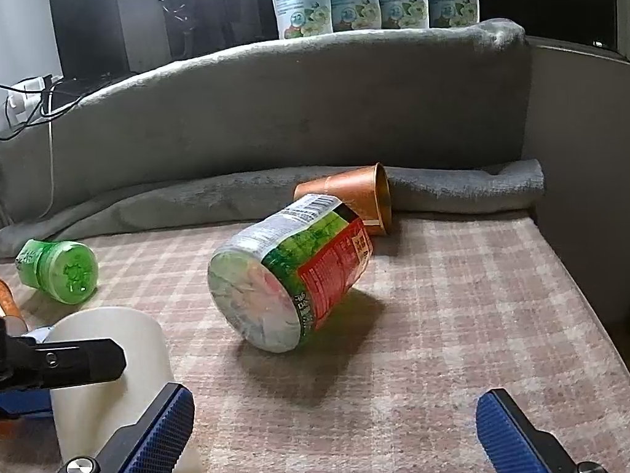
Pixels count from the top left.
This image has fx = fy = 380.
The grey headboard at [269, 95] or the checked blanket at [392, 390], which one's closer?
The checked blanket.
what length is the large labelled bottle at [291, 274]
Approximately 0.12 meters.
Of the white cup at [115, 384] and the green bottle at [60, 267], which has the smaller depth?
The white cup.
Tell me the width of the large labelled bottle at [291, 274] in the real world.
Approximately 0.07 meters.
